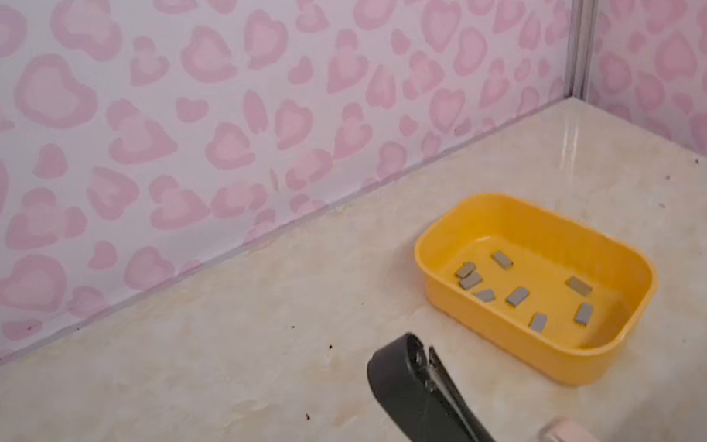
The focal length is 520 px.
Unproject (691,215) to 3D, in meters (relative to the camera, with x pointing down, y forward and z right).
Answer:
(-0.007, 0.640, 0.453)

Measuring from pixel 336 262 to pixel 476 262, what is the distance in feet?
0.596

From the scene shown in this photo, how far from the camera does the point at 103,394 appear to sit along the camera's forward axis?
59.2cm

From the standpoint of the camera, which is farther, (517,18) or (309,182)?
(517,18)

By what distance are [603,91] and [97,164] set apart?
2.714ft

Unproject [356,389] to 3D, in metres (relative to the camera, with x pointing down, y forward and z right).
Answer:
(0.162, 0.535, 0.007)

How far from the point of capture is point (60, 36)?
1.876 ft

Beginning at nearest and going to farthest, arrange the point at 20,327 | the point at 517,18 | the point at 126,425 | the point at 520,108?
1. the point at 126,425
2. the point at 20,327
3. the point at 517,18
4. the point at 520,108

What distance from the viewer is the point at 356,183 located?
32.46 inches

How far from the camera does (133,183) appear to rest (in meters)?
0.667

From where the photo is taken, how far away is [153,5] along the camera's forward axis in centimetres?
59.7

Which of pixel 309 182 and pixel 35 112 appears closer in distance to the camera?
pixel 35 112

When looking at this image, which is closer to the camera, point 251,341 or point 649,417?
point 649,417

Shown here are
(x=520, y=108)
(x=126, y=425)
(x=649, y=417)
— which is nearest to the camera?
(x=649, y=417)

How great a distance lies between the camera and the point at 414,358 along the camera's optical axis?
0.238 metres

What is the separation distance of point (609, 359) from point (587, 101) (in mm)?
640

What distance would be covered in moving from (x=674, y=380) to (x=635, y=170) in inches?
14.03

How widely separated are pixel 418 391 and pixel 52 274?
22.75 inches

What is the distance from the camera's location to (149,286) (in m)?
0.736

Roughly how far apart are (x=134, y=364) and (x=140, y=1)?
1.206ft

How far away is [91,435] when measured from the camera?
0.553 meters

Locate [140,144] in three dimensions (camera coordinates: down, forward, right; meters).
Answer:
(-0.083, 0.652, -0.243)

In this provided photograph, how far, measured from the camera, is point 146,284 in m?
0.732
